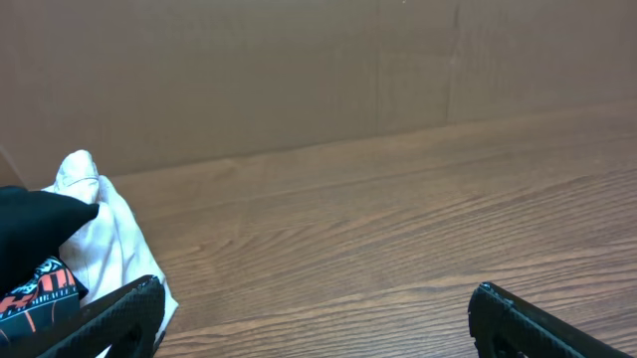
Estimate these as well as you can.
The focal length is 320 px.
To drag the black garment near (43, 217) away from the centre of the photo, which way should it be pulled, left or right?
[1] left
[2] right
1

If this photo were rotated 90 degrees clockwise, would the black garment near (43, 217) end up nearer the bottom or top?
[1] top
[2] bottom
1

